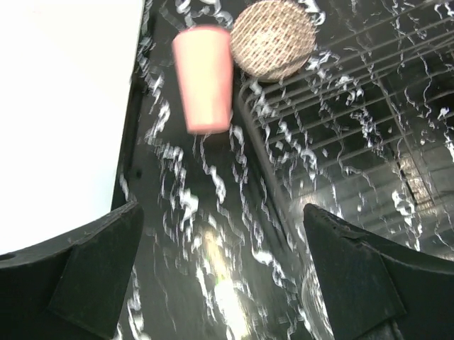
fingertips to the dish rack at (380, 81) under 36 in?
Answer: yes
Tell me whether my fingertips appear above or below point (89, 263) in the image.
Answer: above
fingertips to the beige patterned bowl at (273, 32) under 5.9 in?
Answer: no
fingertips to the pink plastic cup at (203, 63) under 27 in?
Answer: yes
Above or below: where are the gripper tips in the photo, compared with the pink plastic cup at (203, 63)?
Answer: below
